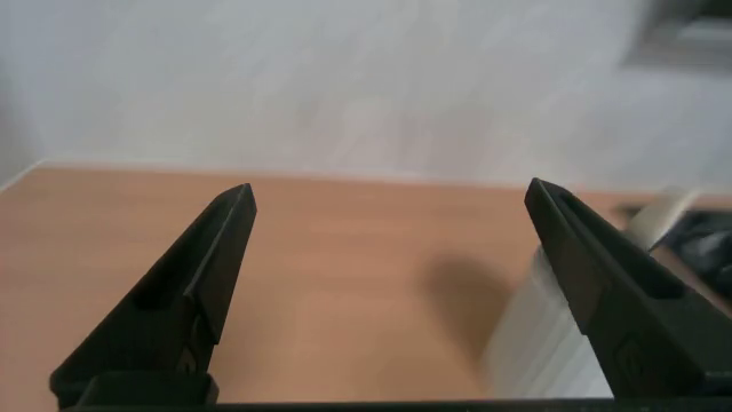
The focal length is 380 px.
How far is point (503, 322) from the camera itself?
1.377 ft

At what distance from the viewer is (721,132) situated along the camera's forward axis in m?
0.872

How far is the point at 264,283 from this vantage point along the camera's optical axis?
0.565 metres

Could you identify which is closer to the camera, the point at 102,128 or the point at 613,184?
the point at 102,128

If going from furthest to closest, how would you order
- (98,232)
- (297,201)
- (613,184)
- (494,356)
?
(613,184)
(297,201)
(98,232)
(494,356)

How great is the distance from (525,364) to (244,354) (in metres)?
0.330

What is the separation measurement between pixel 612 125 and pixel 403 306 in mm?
665

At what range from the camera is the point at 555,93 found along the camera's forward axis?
782mm

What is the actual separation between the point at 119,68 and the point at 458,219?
0.717 metres

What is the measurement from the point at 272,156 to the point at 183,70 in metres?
0.237

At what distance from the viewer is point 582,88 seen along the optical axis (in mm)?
779

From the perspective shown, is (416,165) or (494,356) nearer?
(494,356)

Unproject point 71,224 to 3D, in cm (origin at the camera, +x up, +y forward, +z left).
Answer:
(-2.3, 62.0, 49.1)

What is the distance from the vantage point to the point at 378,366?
473 mm

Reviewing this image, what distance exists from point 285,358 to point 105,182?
53.9cm

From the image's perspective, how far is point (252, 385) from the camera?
17.18 inches

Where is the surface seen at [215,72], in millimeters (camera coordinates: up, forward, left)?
(266, 715, 286)

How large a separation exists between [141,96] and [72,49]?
0.424 feet

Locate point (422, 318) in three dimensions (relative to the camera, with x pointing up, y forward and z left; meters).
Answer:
(-0.157, 0.544, -0.085)

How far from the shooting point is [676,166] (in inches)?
36.22

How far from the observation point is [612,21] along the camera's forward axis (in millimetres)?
704

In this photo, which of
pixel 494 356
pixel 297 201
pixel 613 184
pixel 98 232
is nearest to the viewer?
pixel 494 356

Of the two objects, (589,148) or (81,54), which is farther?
(589,148)
